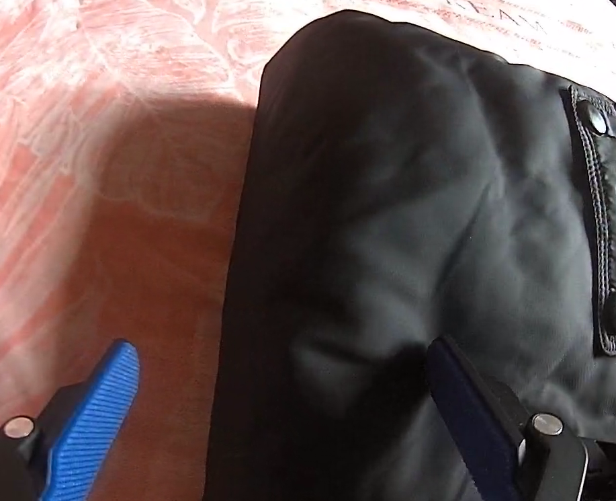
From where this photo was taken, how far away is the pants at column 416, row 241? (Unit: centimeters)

12.5 cm

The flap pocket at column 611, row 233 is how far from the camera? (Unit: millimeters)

133 mm

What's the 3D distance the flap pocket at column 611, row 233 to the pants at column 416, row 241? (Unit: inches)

3.5 in

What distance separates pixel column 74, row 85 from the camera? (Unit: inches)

9.8 in

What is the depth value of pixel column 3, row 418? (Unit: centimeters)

14.5 cm

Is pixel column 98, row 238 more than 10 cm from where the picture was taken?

yes

